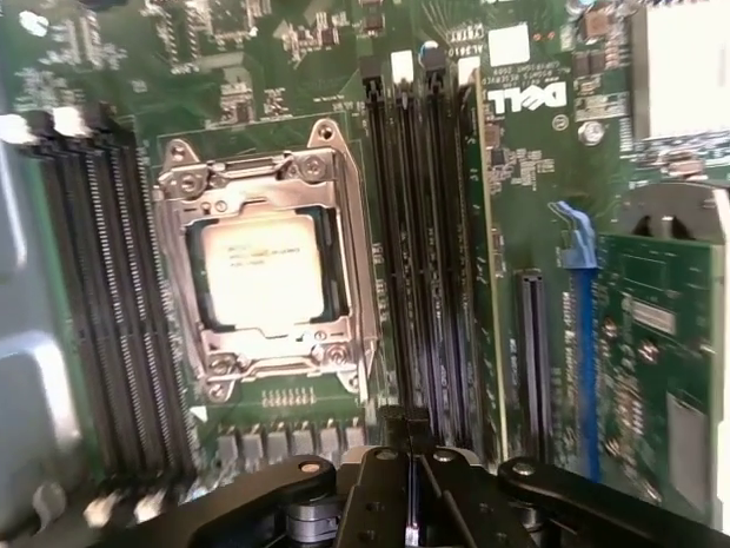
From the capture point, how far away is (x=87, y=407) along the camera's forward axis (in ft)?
0.624

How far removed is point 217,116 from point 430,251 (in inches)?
3.63

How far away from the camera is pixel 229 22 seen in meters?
0.166

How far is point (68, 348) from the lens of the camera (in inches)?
7.36

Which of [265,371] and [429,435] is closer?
[429,435]

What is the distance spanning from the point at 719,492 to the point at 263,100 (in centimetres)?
17.6

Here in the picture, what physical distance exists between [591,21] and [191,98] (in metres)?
0.141

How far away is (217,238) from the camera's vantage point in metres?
0.170

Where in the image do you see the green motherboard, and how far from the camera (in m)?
(285, 64), 0.166 m

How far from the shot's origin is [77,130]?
0.519 feet

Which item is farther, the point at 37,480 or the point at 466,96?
the point at 37,480

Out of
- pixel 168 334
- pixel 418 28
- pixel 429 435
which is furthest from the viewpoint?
pixel 168 334

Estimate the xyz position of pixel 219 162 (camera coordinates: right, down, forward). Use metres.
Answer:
(-0.053, -0.041, 0.172)

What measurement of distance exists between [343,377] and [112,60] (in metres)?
0.146

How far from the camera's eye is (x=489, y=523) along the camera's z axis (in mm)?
82

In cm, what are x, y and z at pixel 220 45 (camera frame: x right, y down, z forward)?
(-5.2, -8.2, 16.7)

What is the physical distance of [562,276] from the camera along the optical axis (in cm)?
17.0

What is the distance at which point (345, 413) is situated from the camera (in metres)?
0.183
